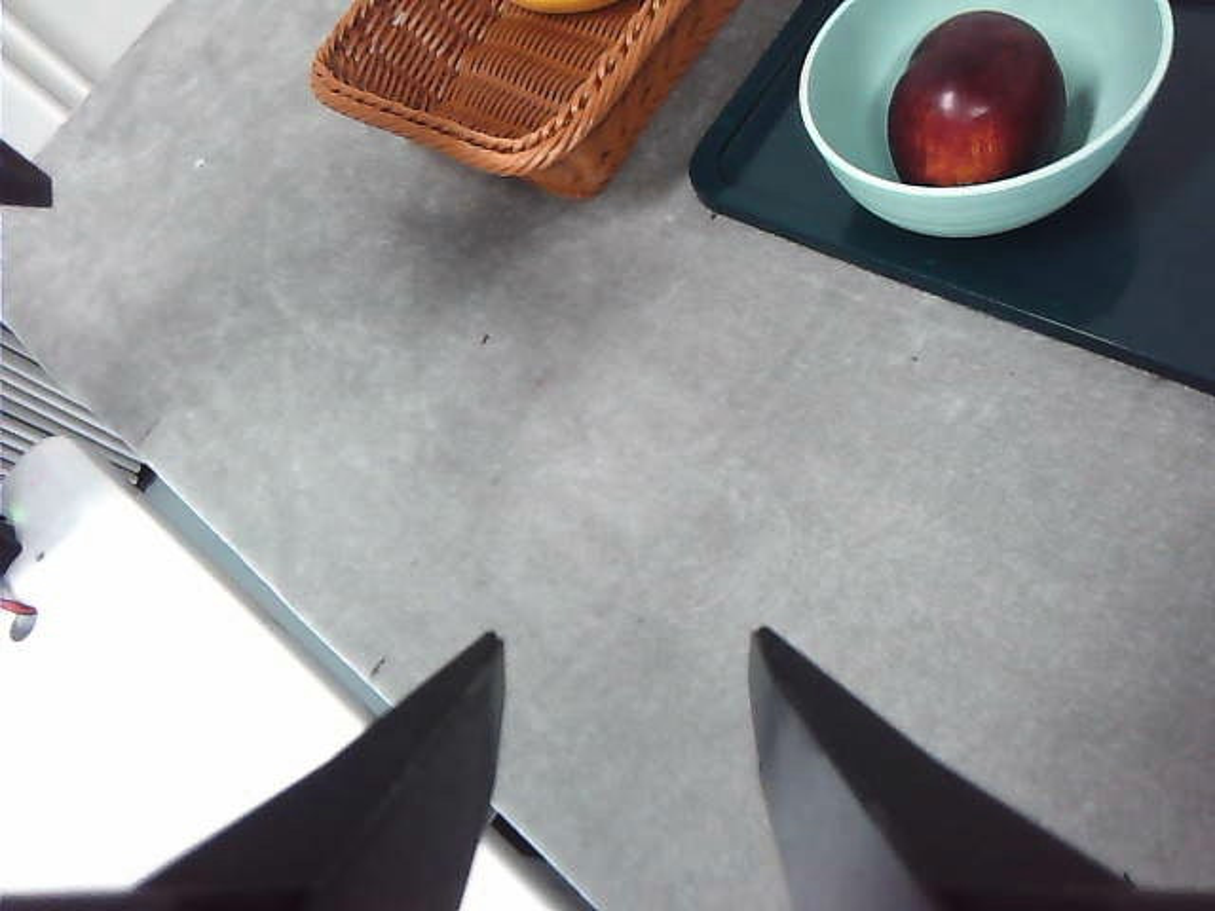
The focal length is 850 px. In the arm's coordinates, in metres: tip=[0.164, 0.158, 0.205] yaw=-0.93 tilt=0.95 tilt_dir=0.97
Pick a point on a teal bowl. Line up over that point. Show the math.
Teal bowl: pixel (1111, 46)
Where the gripper would land: (862, 809)
Error right in the image: about 0.126 m
Error up in the image: about 0.241 m
Image right, in the arm's axes = (cos(yaw), sin(yaw)) = (cos(-0.93), sin(-0.93)) = (0.598, -0.802)
Image up, in the arm's axes = (-sin(yaw), cos(yaw)) = (0.802, 0.598)
Move = error right * image right + error up * image up = 0.126 * (0.598, -0.802) + 0.241 * (0.802, 0.598) = (0.269, 0.043) m
Goal = tip + move = (0.164, 0.158) + (0.269, 0.043) = (0.433, 0.201) m
Distance to move = sqrt(0.269^2 + 0.043^2) = 0.272 m
Already lined up (within 0.02 m)? 0.272 >= 0.02, so no
